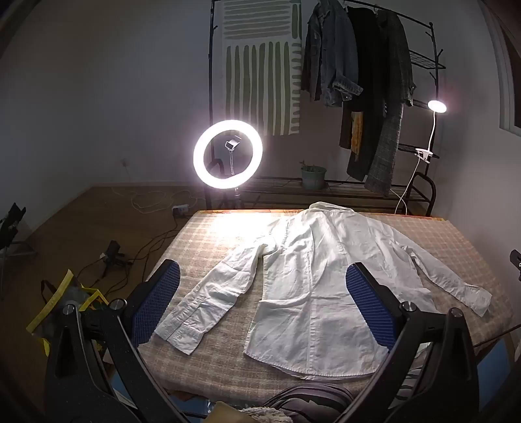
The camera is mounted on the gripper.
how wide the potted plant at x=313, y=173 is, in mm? approximately 145 millimetres
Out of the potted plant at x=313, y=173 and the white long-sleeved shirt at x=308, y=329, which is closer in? the white long-sleeved shirt
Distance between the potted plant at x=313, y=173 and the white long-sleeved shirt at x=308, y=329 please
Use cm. approximately 96.6 centimetres
